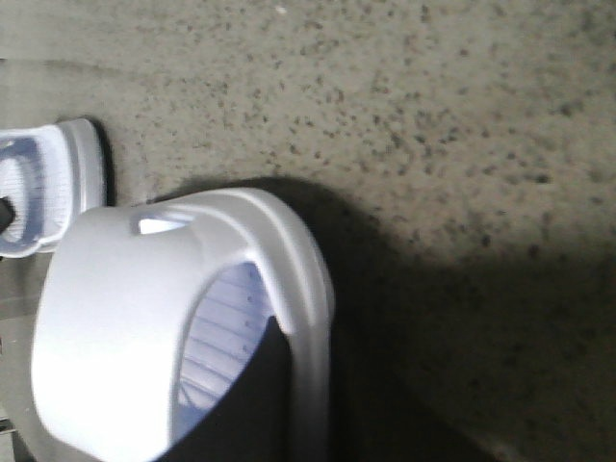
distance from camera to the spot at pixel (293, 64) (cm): 15.3
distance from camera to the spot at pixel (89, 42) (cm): 30.6
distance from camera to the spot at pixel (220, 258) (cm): 12.8
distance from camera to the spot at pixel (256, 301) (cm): 15.6
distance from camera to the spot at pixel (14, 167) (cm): 29.0
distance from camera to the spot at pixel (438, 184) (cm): 11.5
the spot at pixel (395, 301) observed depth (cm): 12.7
